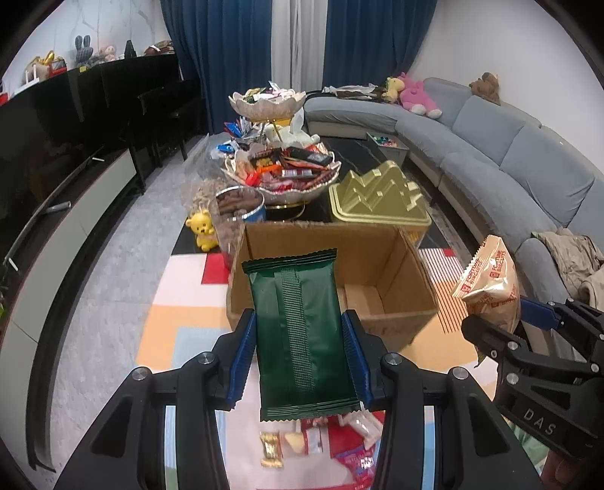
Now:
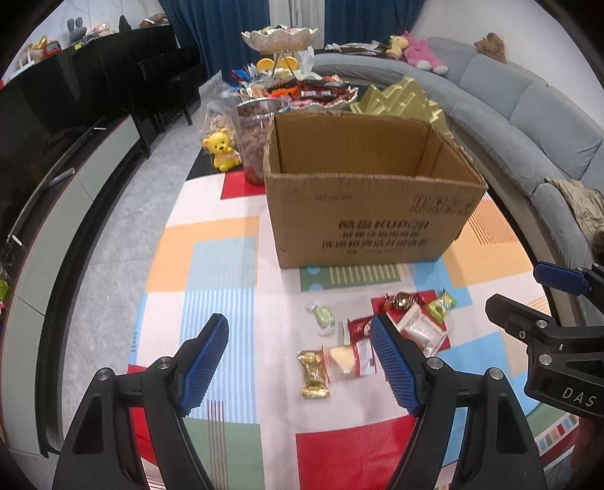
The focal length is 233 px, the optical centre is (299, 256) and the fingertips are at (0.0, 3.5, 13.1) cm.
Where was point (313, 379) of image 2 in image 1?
[269, 455]
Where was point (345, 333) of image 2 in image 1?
[297, 424]
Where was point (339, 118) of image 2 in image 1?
[306, 230]
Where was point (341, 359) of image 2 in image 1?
[293, 442]
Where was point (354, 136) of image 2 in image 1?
[321, 244]
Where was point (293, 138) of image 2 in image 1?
[263, 246]
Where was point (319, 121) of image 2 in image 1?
[286, 232]
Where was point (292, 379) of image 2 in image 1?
[253, 453]
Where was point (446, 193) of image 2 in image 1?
[392, 323]
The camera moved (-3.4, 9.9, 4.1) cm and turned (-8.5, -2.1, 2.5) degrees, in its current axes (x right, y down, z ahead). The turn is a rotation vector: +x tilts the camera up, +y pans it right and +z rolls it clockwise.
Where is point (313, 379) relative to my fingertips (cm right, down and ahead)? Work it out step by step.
Same point in image 1: (269, 455)
Lens distortion: too large to triangulate
Depth by eye ≈ 21.5 cm
Right of the camera ≈ 1.4 cm
Down from the camera ≈ 12.8 cm
Offset = (right, down, depth) − fingertips = (1.4, 12.8, 21.5) − (0.0, 3.5, 13.1) = (1.4, 9.3, 8.4) cm
Is that point where the fingertips would close? no
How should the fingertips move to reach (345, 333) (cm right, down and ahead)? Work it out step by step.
Same point in image 1: (297, 424)
Lens distortion: too large to triangulate
Depth by eye ≈ 24.6 cm
Right of the camera ≈ 5.2 cm
Down from the camera ≈ 8.7 cm
Offset = (right, down, depth) − fingertips = (5.2, 8.7, 24.6) − (0.0, 3.5, 13.1) = (5.2, 5.2, 11.5) cm
Is that point where the fingertips would close? no
